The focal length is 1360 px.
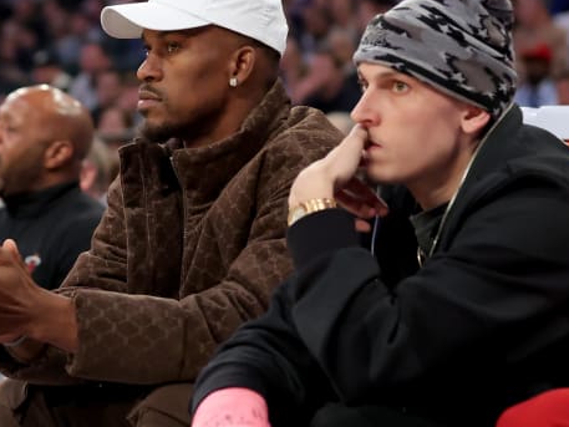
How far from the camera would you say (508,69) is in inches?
87.5

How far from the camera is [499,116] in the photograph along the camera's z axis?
2224 mm

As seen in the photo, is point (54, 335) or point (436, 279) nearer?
point (436, 279)

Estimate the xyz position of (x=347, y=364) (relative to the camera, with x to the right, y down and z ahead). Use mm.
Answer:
(92, 219, 1983)

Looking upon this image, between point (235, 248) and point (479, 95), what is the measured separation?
79cm

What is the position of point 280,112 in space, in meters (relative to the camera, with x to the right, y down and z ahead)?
(-0.01, -0.22, 2.97)

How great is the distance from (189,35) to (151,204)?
0.38 m

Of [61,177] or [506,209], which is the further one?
[61,177]

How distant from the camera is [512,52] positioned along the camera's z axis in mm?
2231

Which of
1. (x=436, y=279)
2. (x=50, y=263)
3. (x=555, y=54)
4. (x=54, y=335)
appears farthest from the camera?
(x=555, y=54)

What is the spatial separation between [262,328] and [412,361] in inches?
14.4

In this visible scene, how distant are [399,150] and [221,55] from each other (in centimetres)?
87

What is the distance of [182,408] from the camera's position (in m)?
2.60

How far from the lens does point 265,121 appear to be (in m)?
2.91

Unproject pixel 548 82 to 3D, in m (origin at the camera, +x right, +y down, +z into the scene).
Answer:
(1.57, -0.78, 8.08)

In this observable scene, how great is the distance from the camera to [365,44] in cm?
226

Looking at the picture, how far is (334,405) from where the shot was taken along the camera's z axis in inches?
81.4

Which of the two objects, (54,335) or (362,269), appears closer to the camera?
(362,269)

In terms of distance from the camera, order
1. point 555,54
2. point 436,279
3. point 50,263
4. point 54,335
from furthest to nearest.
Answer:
point 555,54 → point 50,263 → point 54,335 → point 436,279

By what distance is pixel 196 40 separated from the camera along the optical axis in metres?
2.94

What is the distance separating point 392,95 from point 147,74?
86 centimetres

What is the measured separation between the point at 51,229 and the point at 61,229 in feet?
0.20

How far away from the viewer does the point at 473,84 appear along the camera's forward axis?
7.12 feet
